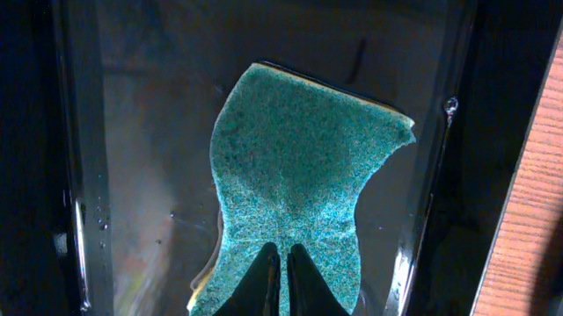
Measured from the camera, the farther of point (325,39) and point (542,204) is point (542,204).
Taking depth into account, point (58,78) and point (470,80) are 18cm apart.
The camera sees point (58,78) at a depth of 12cm.
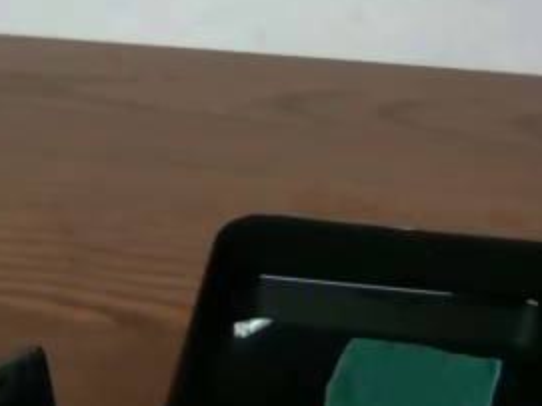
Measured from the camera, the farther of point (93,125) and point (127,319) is point (93,125).
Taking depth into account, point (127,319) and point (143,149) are 16cm apart.
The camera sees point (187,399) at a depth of 27cm.
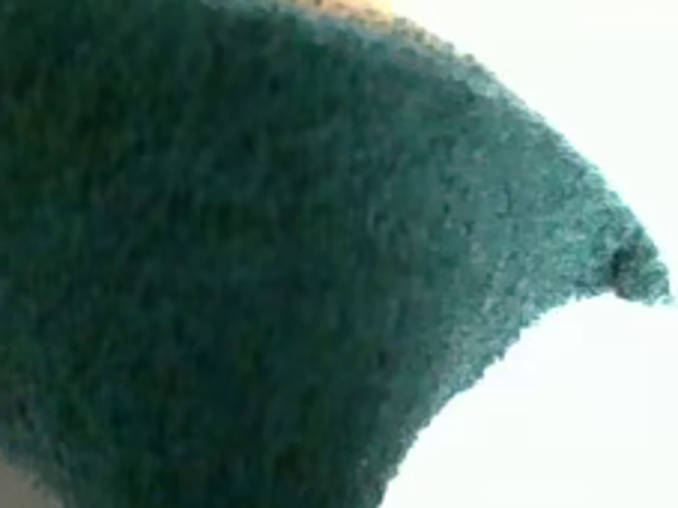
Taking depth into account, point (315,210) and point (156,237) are 1cm apart.
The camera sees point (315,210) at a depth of 7cm.
